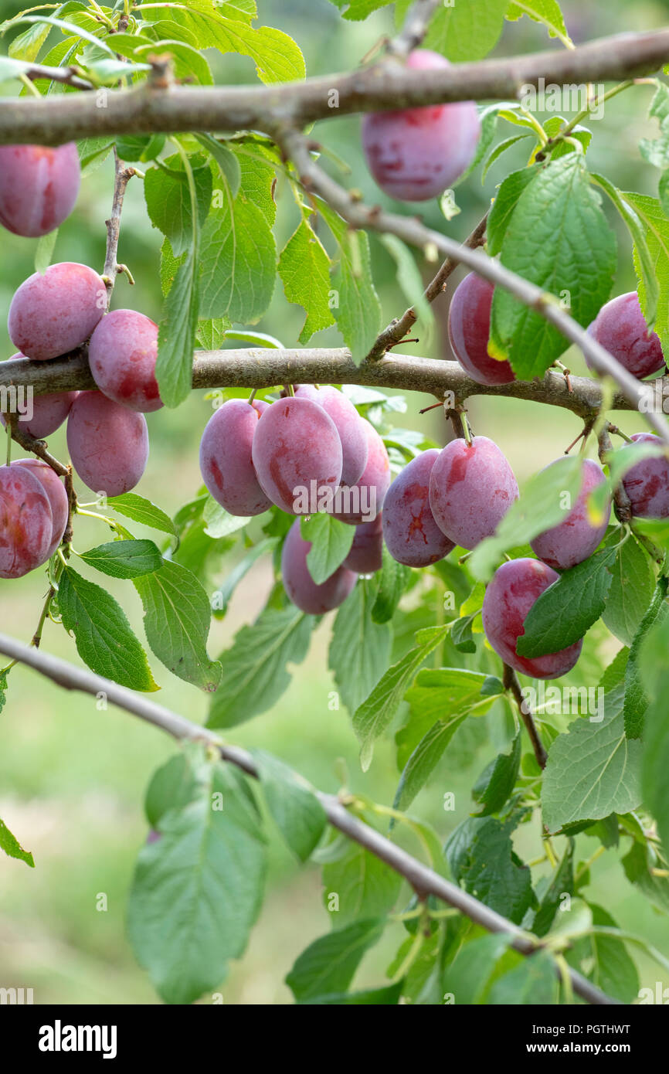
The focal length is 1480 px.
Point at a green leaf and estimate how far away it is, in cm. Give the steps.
Location: (198, 888)
Opposite edges: (168, 1002), (229, 768)
Size in the image = √((229 − 168)² + (1002 − 768)²) = 242 px
Real size ≈ 7.0 cm
Distance from the camera = focal length × real size ÷ size in the image = 1480 × 7.0 ÷ 242 = 42.8 cm
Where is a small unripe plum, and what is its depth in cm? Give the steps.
Location: (421, 142)
Opposite edges: (394, 197), (449, 63)
Size in the image = √((449 − 394)² + (197 − 63)²) = 145 px
Real size ≈ 4.5 cm
Distance from the camera = focal length × real size ÷ size in the image = 1480 × 4.5 ÷ 145 = 45.9 cm
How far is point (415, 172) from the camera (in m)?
0.46
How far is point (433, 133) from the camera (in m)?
0.46
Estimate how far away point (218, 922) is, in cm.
42.8
